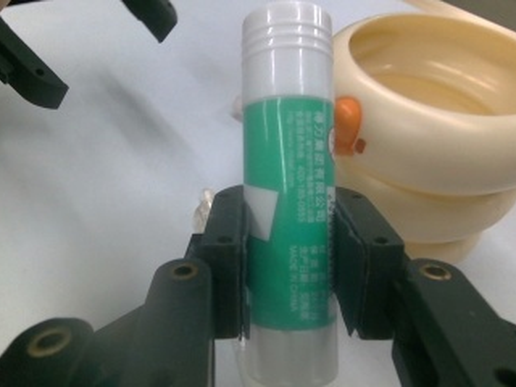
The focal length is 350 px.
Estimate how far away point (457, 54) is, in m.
0.169
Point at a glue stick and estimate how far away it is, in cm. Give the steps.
Position in the image: (291, 345)
Endpoints: (245, 194), (332, 193)
Size in the image = √((332 − 245)² + (194 − 193)²) = 87 px
True size ≈ 2.0 cm
Depth = focal length × true size / size in the image = 350 × 2.0 / 87 = 8.0 cm
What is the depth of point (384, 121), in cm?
11.8
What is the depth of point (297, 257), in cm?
7.6
